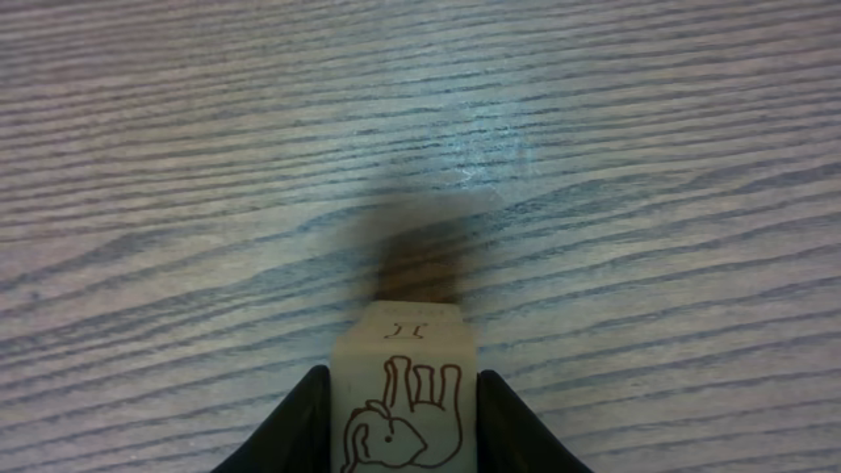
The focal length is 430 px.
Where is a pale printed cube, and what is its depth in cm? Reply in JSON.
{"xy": [404, 355], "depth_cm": 8.5}
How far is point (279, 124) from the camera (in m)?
0.147
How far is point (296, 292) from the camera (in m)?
0.149
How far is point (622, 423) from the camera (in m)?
0.146
